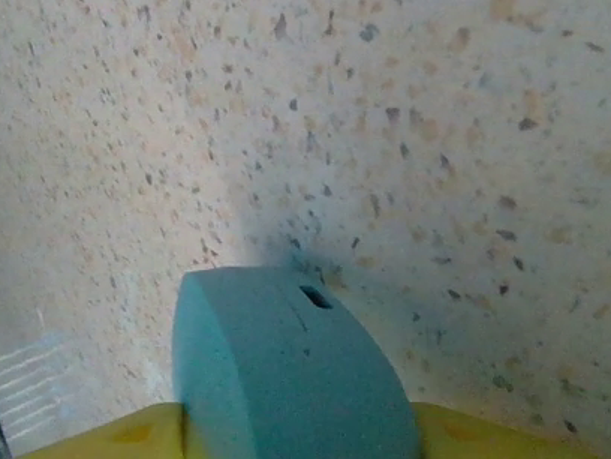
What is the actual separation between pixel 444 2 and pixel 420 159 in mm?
21

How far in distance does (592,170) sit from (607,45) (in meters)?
0.013

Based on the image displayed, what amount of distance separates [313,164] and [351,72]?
0.75 inches

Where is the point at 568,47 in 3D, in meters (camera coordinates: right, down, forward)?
(0.028, -0.020, 0.063)

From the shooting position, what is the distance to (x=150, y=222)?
16.2 centimetres

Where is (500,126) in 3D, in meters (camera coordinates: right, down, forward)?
(0.024, -0.013, 0.073)

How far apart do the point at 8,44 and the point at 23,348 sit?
24.0cm

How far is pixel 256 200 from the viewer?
0.389ft

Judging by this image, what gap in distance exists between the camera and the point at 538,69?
0.067 metres

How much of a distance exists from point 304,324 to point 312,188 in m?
0.030

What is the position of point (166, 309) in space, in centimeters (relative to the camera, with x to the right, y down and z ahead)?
(-4.1, 2.4, 17.2)

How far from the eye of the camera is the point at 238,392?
7.4 cm

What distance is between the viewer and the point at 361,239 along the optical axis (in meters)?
0.098

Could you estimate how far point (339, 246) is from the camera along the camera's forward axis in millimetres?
103

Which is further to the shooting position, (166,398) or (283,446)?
(166,398)

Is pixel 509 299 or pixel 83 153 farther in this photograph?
pixel 83 153

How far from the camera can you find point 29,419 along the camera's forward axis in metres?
0.466

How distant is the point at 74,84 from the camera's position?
0.175 m

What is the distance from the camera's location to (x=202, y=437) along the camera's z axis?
0.089 m

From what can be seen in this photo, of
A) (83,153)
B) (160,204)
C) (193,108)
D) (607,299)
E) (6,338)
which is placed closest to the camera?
(607,299)

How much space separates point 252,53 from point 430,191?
0.142ft

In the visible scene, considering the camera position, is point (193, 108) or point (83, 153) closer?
point (193, 108)

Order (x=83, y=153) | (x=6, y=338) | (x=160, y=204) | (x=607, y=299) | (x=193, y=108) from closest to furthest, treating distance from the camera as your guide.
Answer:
(x=607, y=299), (x=193, y=108), (x=160, y=204), (x=83, y=153), (x=6, y=338)
